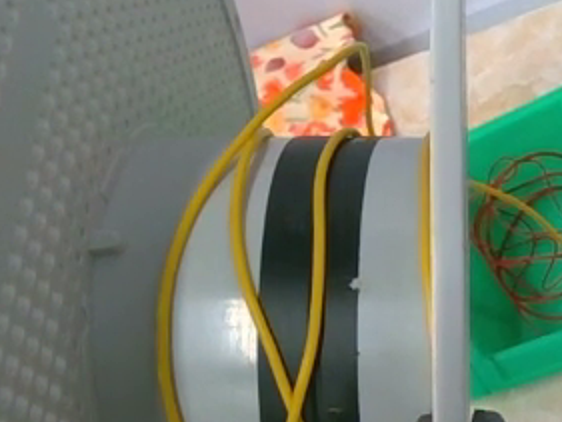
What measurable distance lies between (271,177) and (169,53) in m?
0.04

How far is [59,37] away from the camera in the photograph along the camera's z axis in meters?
0.15

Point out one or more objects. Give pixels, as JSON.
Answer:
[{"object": "thin yellow cable", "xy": [271, 349]}]

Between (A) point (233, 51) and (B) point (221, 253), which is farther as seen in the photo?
(A) point (233, 51)

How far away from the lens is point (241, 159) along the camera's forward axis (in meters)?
0.18

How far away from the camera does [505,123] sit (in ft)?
1.98

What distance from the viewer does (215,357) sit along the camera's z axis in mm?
162

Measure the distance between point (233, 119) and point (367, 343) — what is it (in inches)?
3.34

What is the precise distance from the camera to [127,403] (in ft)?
0.52

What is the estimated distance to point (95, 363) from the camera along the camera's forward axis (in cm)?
15.6

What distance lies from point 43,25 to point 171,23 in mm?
45

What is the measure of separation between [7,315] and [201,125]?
0.263 feet

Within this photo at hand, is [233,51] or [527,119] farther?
[527,119]

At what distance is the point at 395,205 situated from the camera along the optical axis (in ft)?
0.54

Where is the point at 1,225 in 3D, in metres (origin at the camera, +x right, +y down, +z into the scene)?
(-0.038, 0.003, 0.135)

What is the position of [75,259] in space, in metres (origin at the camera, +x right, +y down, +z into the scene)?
(-0.033, 0.008, 0.155)

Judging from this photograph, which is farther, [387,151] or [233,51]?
[233,51]

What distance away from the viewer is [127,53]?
174mm
